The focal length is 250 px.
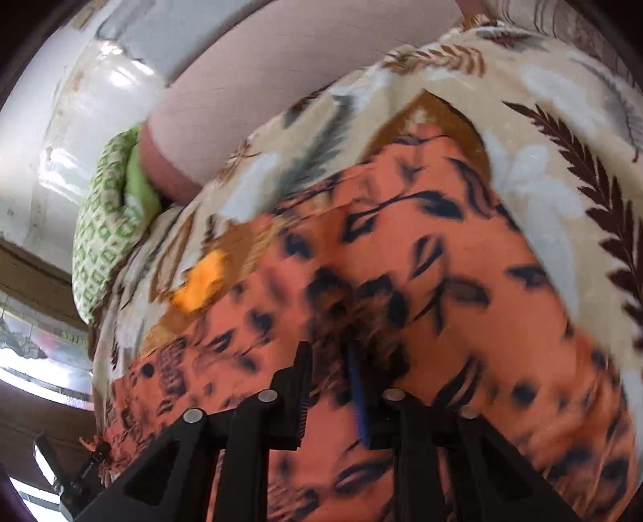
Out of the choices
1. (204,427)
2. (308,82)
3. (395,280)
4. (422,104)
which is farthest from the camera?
(308,82)

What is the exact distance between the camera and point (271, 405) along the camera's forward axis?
0.245 ft

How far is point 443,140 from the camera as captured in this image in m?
0.139

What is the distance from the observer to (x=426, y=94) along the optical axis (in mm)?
194

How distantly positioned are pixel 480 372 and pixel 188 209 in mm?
521

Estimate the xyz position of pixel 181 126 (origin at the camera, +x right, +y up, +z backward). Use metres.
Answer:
(-0.284, 0.308, -0.354)

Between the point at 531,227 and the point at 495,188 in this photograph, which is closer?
the point at 531,227

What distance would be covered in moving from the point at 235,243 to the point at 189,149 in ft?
1.025

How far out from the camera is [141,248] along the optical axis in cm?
43.1

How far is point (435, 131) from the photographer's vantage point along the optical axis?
0.147m

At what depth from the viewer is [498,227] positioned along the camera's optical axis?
0.103m

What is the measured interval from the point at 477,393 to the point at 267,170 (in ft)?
1.066

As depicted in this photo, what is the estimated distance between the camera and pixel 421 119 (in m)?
0.186

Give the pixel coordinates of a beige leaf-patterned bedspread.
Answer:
[543, 189]

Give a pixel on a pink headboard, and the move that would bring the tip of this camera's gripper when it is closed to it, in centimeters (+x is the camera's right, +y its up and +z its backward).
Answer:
[281,80], offset (-7.4, 37.8, -18.0)

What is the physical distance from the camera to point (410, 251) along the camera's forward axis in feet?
0.419

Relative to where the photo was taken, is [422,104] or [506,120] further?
[422,104]

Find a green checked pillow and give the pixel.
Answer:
(109,233)

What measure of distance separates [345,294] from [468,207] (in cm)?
8.8

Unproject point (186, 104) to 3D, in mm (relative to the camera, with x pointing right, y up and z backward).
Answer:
(-271, 349, -330)
